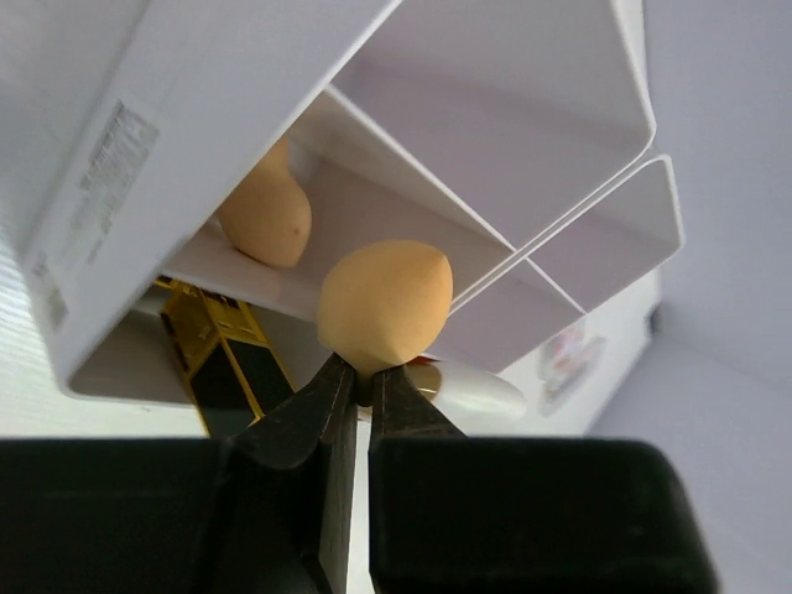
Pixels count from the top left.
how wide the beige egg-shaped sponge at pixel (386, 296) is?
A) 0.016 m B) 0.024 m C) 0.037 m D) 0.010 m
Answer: C
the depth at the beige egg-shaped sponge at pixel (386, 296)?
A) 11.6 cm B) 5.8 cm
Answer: A
